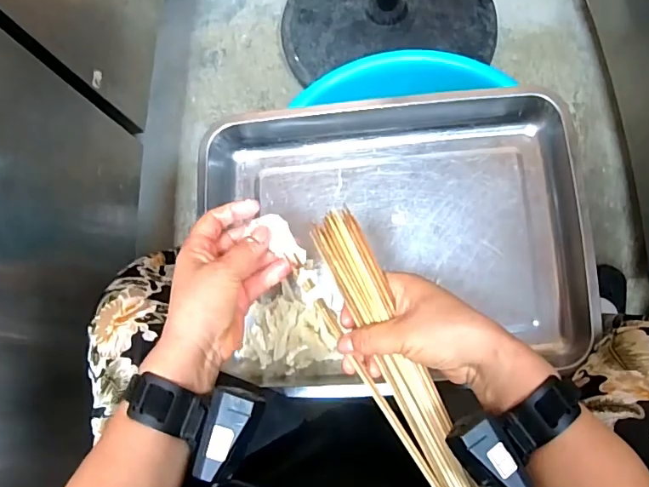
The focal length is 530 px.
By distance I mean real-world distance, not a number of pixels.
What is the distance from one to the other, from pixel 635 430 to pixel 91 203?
0.663 m

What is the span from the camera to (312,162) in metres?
0.569

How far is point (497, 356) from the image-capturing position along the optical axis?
33.3 centimetres

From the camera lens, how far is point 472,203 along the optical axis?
1.739ft

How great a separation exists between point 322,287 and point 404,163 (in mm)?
206

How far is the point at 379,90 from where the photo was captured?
56.1 centimetres

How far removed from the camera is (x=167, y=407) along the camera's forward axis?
1.079 feet

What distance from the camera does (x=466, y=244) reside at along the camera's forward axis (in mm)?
524

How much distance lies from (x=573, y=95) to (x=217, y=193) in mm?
717

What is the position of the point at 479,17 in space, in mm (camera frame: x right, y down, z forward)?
(301, -433, 915)

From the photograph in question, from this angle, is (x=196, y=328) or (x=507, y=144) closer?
(x=196, y=328)

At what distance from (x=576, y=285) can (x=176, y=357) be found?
366mm

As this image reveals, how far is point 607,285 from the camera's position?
79.4 cm

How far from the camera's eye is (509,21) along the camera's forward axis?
961mm

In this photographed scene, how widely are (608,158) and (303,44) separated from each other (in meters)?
0.617

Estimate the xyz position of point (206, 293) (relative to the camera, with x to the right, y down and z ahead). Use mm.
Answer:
(-83, 36, 364)

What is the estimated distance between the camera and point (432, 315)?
0.355 m

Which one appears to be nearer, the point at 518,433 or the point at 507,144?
the point at 518,433

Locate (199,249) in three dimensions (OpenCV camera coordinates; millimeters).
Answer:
(-97, 5, 397)

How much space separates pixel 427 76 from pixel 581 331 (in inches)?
12.42
